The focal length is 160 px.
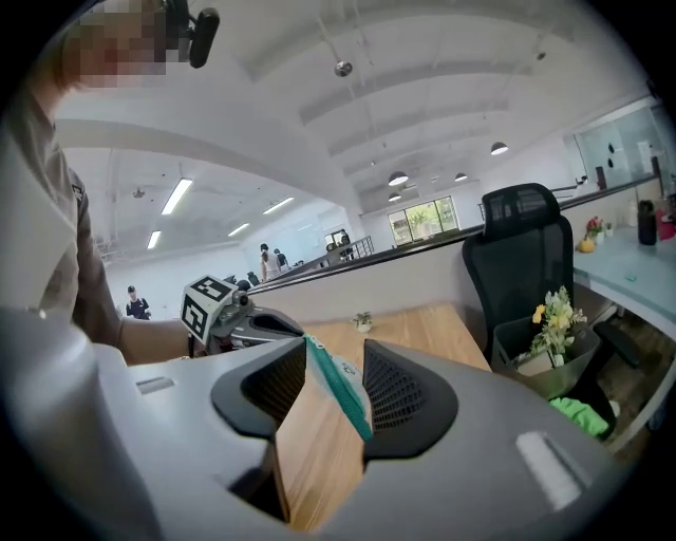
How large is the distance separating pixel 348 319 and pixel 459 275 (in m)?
0.574

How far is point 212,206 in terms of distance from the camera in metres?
4.073

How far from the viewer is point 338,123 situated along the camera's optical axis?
9.393 feet

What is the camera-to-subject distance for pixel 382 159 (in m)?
4.798

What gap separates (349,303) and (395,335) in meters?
0.301

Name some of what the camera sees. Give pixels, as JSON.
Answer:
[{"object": "pouch", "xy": [341, 389]}]

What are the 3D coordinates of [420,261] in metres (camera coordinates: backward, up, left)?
(-0.642, 0.011, -0.362)

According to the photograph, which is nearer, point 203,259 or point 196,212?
point 196,212

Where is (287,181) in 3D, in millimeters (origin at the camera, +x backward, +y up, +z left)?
(-2089, 1189, 704)

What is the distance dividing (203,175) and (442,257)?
4.513m

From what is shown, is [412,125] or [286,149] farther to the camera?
[412,125]

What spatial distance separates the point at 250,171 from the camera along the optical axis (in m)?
1.480

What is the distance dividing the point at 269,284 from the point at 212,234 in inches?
243.02

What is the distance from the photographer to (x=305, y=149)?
105.82 inches

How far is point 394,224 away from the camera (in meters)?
6.397

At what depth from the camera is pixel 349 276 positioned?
763mm

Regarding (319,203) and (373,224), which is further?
(373,224)

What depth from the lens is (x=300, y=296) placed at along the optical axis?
0.881 meters
